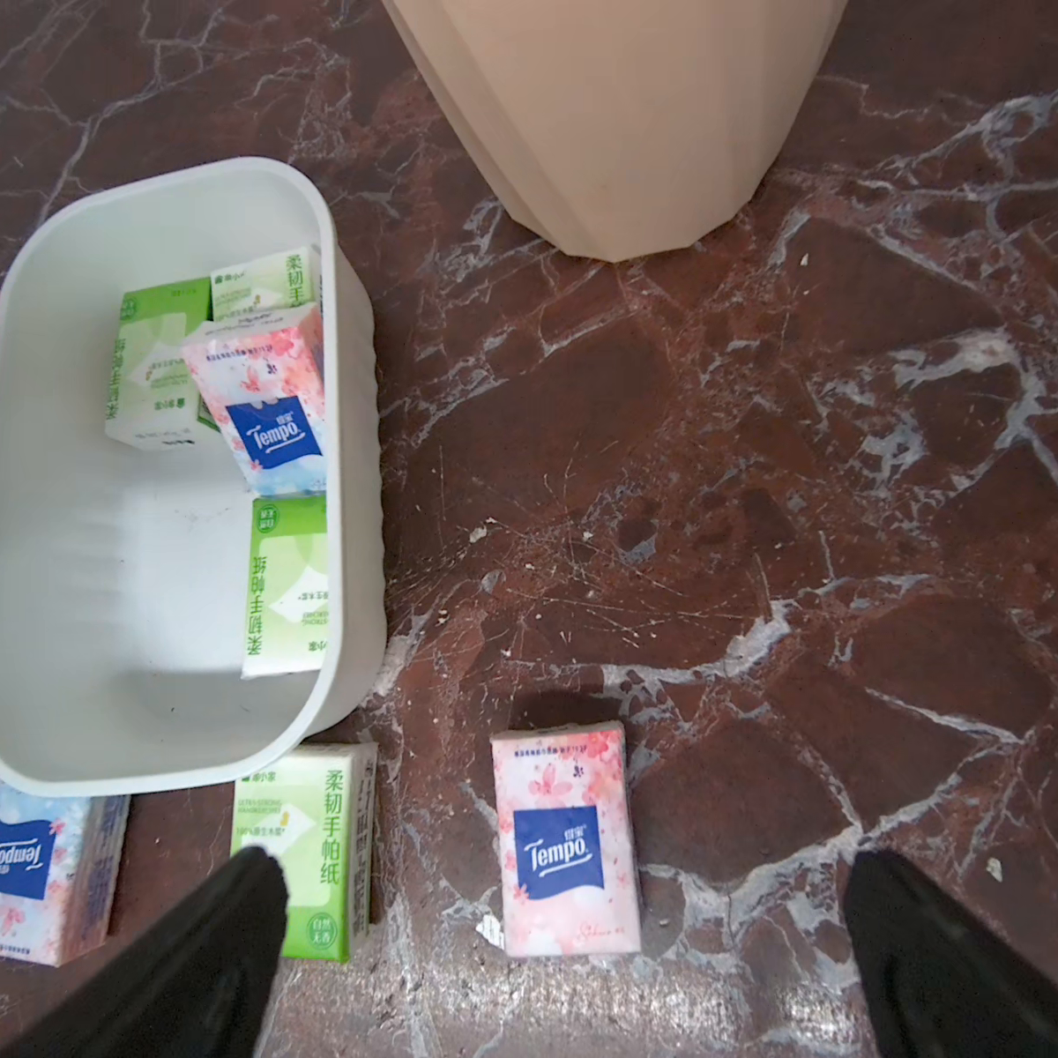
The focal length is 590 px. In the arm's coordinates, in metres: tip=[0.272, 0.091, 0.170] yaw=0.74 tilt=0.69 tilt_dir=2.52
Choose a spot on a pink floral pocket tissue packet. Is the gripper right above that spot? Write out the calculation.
Pink floral pocket tissue packet: at (562, 817)
Spot straight below the gripper: (634, 744)
Error right in the image ≈ -0.025 m
Error up in the image ≈ -0.022 m
Image right, in the arm's axes = (cos(yaw), sin(yaw)) = (cos(0.74), sin(0.74)) = (0.738, 0.674)
Image up, in the arm's axes = (-sin(yaw), cos(yaw)) = (-0.674, 0.738)
Move = error right · image right + error up · image up = -0.025 · (0.738, 0.674) + (-0.022) · (-0.674, 0.738) = (-0.004, -0.033) m
Target = tip + move = (0.272, 0.091) + (-0.004, -0.033) = (0.268, 0.058) m
Distance to move = √((-0.004)² + (-0.033)²) = 0.033 m
Lined up (within 0.02 m)? 0.033 ≥ 0.02, so no
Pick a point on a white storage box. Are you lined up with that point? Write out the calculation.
White storage box: at (110, 699)
Spot straight below the gripper: (634, 744)
Error right in the image ≈ -0.246 m
Error up in the image ≈ 0.015 m
Image right, in the arm's axes = (cos(yaw), sin(yaw)) = (cos(0.74), sin(0.74)) = (0.738, 0.674)
Image up, in the arm's axes = (-sin(yaw), cos(yaw)) = (-0.674, 0.738)
Move = error right · image right + error up · image up = -0.246 · (0.738, 0.674) + 0.015 · (-0.674, 0.738) = (-0.192, -0.155) m
Target = tip + move = (0.272, 0.091) + (-0.192, -0.155) = (0.080, -0.064) m
Distance to move = √((-0.192)² + (-0.155)²) = 0.247 m
Lined up (within 0.02 m)? 0.247 ≥ 0.02, so no
